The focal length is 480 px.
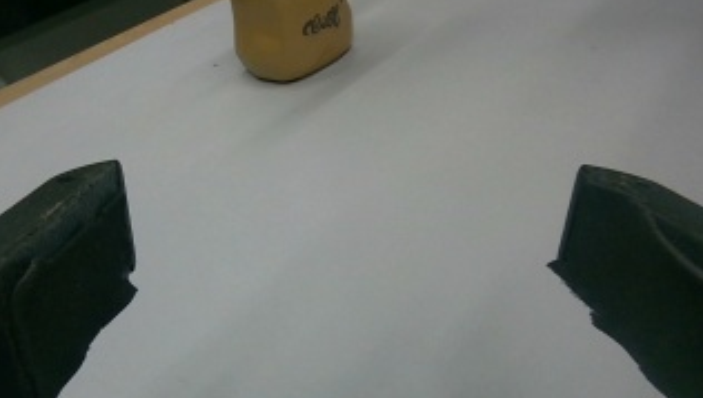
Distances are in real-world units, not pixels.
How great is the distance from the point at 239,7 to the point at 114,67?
153 millimetres

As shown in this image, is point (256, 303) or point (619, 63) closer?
point (256, 303)

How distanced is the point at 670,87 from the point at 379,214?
0.176 m

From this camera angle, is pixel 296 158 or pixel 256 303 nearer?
pixel 256 303

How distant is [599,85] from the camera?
0.279 m

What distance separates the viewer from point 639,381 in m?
0.151

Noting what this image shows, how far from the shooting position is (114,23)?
1.649 metres

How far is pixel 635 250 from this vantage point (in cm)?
8.2

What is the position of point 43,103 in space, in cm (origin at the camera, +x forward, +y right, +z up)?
(35.7, -24.1, 7.5)

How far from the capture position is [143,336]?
18.1cm

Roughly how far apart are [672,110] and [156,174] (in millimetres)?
271

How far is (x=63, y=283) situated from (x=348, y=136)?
0.685ft

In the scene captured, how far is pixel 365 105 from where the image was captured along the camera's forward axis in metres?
0.292

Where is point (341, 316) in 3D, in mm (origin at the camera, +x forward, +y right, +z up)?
(179, -4, -44)

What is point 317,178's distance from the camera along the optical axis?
0.801ft

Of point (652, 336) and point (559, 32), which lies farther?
point (559, 32)

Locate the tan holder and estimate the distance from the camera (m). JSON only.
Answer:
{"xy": [290, 14], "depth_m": 0.298}

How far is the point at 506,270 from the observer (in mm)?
188
